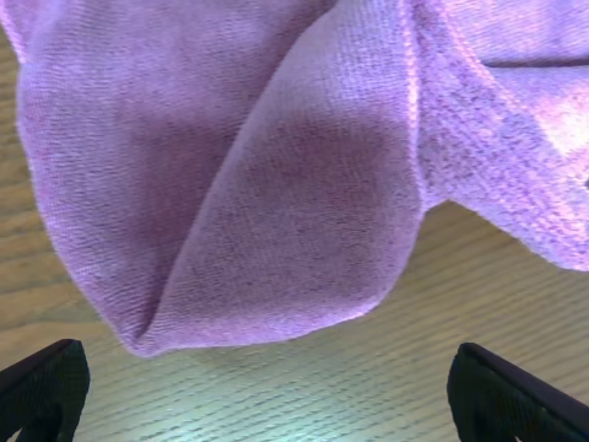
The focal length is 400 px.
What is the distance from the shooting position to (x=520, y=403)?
0.073 meters

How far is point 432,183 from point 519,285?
2.77 inches

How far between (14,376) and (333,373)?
0.128 m

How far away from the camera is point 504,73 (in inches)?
6.75

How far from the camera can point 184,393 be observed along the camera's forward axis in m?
0.163

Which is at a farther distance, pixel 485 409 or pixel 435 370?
pixel 435 370

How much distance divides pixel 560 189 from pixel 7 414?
0.174 m

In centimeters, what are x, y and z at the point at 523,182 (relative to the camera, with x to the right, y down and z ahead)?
(8.2, -1.4, 15.0)

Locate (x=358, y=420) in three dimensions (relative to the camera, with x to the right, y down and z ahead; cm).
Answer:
(2.7, 8.5, 17.0)

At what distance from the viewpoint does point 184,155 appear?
15.5 cm

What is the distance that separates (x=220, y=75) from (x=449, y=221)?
0.119m

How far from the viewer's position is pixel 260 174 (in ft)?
0.427

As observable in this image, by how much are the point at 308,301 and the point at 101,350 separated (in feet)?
0.307

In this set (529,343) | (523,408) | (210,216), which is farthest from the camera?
(529,343)

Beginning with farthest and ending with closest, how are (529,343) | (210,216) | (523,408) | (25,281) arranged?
(529,343) → (25,281) → (210,216) → (523,408)

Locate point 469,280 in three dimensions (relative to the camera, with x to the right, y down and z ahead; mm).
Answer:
(78, 27, 184)

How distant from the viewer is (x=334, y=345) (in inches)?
6.81

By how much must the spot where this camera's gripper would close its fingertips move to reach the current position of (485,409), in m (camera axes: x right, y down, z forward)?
(0.047, 0.005, -0.011)

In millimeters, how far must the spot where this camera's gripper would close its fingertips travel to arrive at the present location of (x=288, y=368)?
80

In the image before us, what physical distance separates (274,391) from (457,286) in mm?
92

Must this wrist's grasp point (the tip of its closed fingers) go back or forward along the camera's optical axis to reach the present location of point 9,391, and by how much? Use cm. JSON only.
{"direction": "back", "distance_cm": 3.0}

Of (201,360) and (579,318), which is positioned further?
(579,318)

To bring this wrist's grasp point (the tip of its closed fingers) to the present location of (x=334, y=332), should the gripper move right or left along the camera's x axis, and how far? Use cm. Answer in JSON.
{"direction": "right", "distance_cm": 2.5}

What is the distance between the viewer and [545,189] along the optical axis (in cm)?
15.0

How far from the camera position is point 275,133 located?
0.130 metres

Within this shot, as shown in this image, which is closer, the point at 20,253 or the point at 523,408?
the point at 523,408

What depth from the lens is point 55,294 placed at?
160 mm
